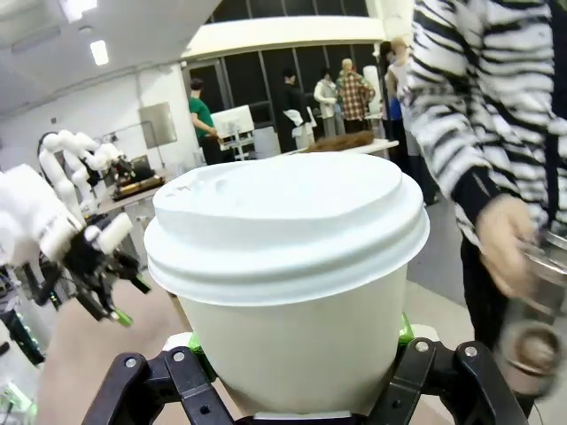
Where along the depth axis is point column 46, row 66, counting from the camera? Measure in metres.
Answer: approx. 3.055 metres
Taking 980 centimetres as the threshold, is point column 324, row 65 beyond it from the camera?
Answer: no
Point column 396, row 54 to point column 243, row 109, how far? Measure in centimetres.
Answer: approx. 296.2 centimetres
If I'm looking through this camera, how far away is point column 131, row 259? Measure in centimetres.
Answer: approx. 56.1 centimetres
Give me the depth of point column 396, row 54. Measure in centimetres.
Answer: approx. 258.8 centimetres
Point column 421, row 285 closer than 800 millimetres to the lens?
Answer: no
